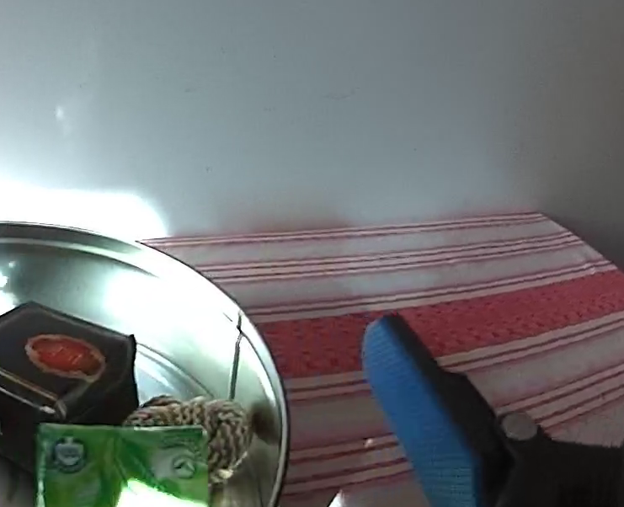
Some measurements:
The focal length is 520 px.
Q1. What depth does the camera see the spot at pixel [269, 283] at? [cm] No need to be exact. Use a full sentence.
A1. Measured from the camera, the spot at pixel [269, 283] is 34 cm away.

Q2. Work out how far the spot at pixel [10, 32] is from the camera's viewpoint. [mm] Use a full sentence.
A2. Measured from the camera, the spot at pixel [10, 32] is 279 mm away.

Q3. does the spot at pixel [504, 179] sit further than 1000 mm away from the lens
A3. No.

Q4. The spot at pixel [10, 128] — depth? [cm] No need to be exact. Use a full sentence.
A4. The spot at pixel [10, 128] is at a depth of 31 cm.

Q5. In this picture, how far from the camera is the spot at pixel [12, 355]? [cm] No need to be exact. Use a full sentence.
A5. The depth of the spot at pixel [12, 355] is 17 cm.

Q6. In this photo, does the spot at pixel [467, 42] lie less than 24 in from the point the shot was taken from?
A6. Yes.

